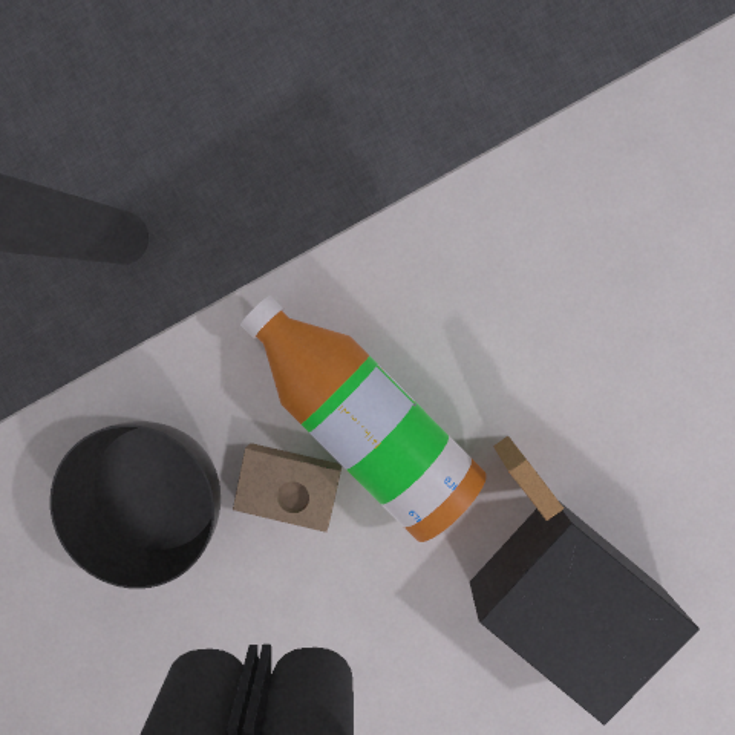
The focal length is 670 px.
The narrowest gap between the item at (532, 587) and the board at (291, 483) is 11.7 cm.
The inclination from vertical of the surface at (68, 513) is 7 degrees.
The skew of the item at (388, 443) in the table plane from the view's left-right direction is 45 degrees.
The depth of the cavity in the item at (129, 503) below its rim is 4.7 cm.
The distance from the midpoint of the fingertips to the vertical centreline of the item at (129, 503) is 19.3 cm.
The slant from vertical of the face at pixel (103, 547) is 14 degrees.
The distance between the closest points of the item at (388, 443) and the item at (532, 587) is 5.6 cm.
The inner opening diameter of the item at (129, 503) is 11.8 cm.
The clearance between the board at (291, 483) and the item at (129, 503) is 0.9 cm.
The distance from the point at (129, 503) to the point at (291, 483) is 13.2 cm.
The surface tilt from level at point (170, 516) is 0 degrees.
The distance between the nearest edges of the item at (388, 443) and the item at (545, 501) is 1.5 cm.
